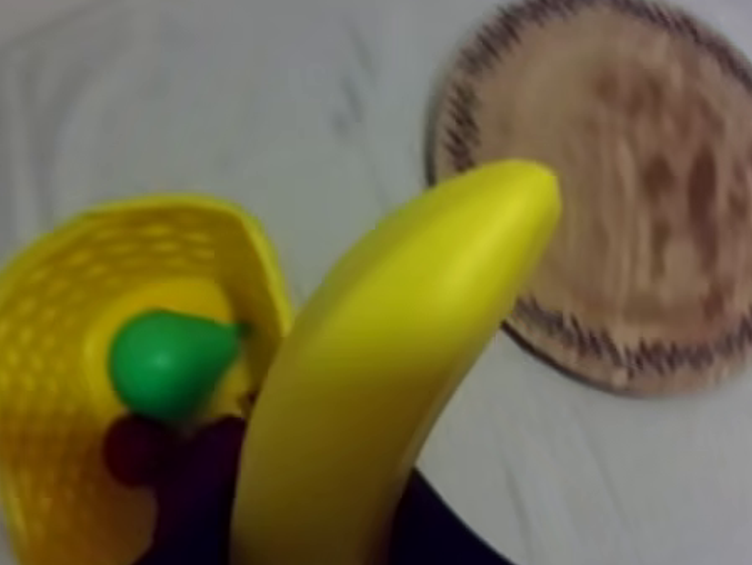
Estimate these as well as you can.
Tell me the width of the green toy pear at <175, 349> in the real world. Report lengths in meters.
0.069 meters.
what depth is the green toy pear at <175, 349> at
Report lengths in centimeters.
38.5 centimeters.
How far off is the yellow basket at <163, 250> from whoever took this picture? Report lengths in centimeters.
39.7 centimeters.
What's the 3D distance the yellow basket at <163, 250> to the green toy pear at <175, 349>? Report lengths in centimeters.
6.2 centimeters.
